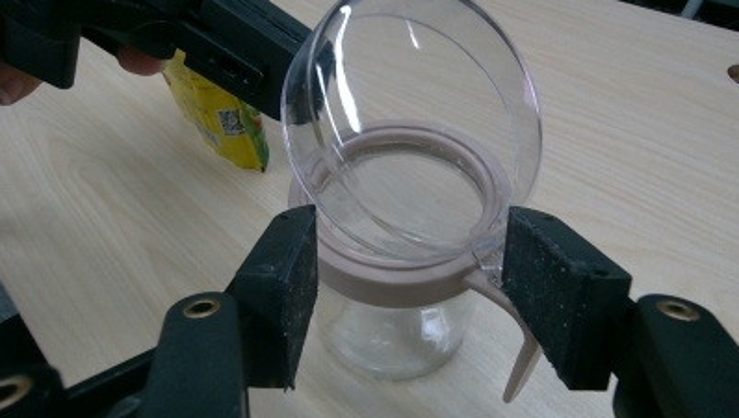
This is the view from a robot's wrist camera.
1. In this image, which is closer: the point at (585, 84) or the pinkish collar near (405, 288)?
The pinkish collar near (405, 288).
2. Q: distance between the pinkish collar near (405, 288) and the point at (704, 54)? No need to be exact.
43 cm.
3. Give the depth of the point at (155, 398) relative to the camera. No need to be exact.
5 cm.
4. Could you check which is nearer to the camera, the point at (429, 335) or the point at (704, 54)?
The point at (429, 335).
